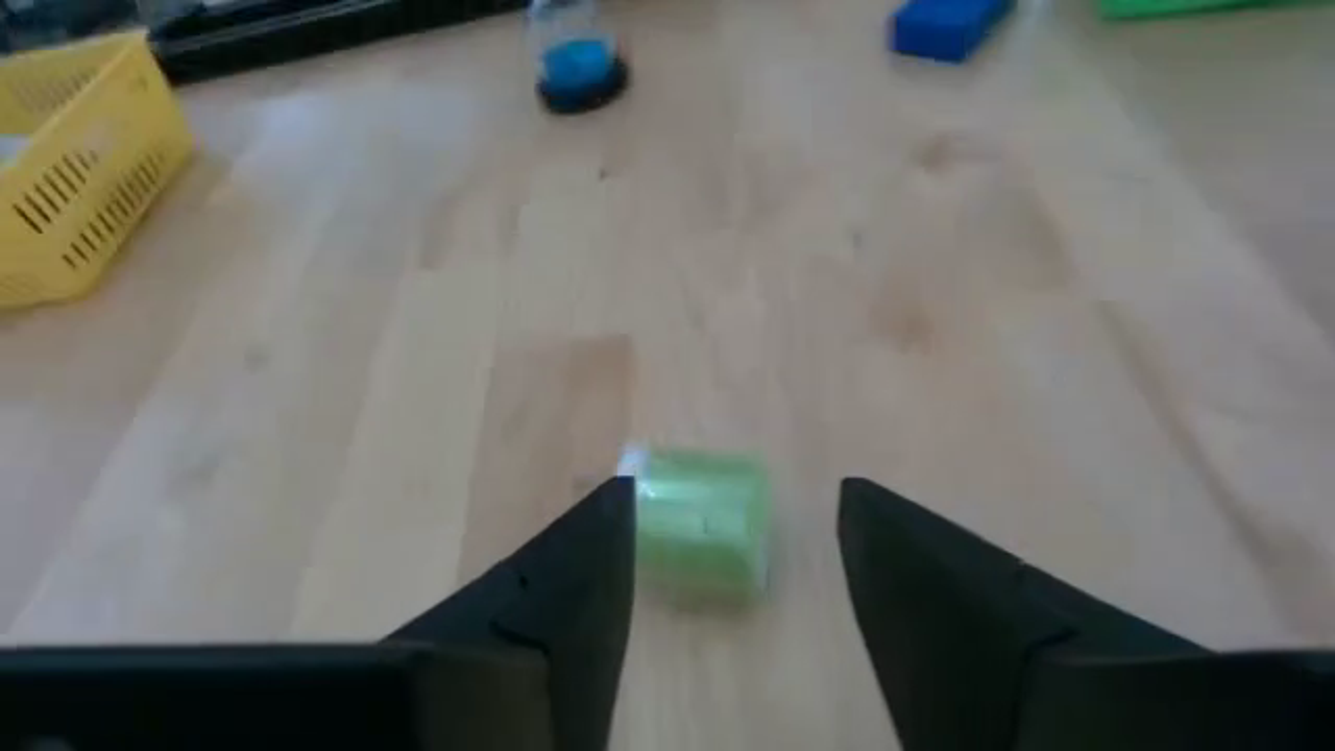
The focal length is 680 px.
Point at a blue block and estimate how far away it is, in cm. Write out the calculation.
Location: (952, 30)
Edge pixels: (891, 31), (989, 31)
Span in pixels = 989 - 891 = 98 px
Actual span: about 3.9 cm
Depth = focal length * actual span / span in pixels = 680 * 3.9 / 98 = 27.1 cm
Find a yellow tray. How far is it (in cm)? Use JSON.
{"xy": [90, 111], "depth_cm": 30.2}
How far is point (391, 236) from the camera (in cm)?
28.1
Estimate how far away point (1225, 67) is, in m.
0.242
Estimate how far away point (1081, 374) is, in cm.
17.7
